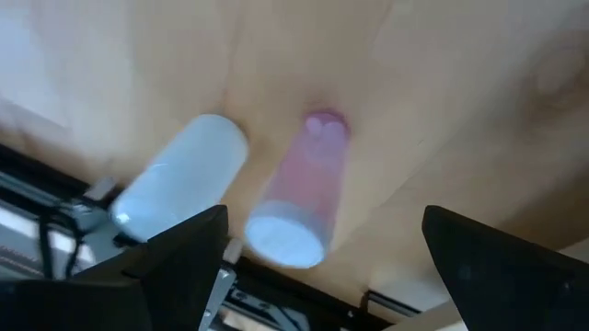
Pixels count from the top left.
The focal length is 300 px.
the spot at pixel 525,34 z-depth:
89 mm
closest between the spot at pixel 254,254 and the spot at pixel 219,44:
The spot at pixel 219,44
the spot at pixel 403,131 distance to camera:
124 mm
